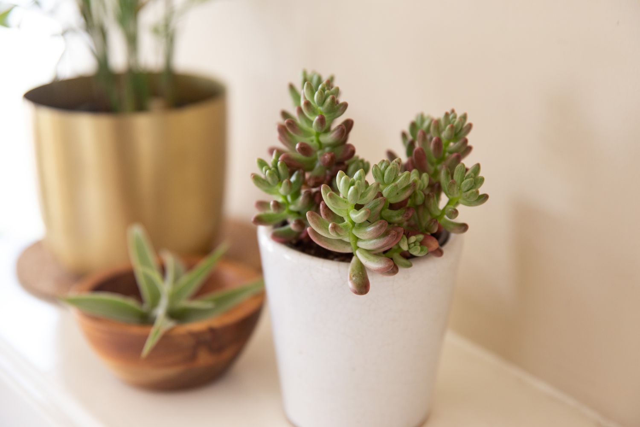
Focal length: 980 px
What's the distance to the brown coaster located at (62,279) from the camera position in m? -> roughly 0.640 m
Need to know the nearer one: the wooden bowl or the jelly bean succulent located at (357,202). -> the jelly bean succulent
Using depth, how far is the wooden bowl located at (180,342) from the gold metal planter located at (128,171) in m? -> roughly 0.131 m
Find the distance between the pot rim located at (212,97) and the camera. (in m) -> roughly 0.657 m
What's the camera's distance to the gold metal planter in m? -> roughly 0.604 m
